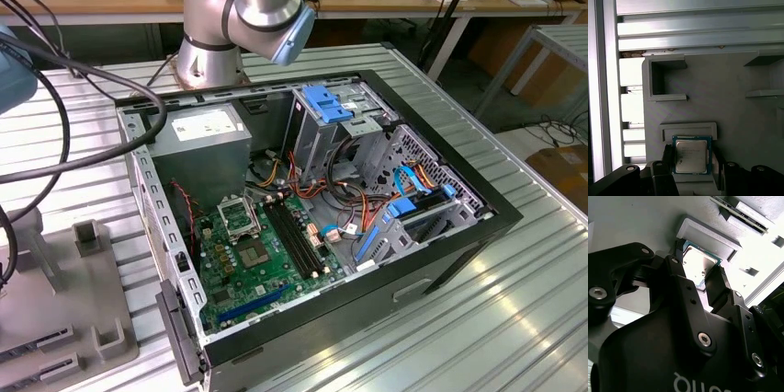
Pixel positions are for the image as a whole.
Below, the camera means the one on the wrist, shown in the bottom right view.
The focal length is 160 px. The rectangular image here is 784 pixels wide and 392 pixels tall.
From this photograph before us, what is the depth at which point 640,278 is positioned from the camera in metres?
0.107

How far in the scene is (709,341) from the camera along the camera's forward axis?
6.9cm

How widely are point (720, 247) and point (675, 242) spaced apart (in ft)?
0.132

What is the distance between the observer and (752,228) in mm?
120

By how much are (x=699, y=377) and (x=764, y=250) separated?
0.149 metres

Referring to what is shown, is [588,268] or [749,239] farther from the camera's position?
[749,239]

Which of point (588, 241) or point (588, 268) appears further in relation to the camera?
point (588, 241)

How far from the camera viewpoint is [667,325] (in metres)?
0.074

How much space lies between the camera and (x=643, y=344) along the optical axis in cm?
6.2

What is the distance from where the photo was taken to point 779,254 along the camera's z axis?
16.8 cm

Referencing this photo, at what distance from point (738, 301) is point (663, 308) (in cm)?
6.3

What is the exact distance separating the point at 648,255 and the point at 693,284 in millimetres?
36

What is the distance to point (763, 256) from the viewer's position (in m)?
0.170

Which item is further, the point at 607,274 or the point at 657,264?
the point at 657,264

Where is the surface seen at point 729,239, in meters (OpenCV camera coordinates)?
(0.038, -0.048, 0.142)

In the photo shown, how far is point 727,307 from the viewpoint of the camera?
11.9cm

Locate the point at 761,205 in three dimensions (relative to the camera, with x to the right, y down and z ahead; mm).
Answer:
(61, -72, 130)
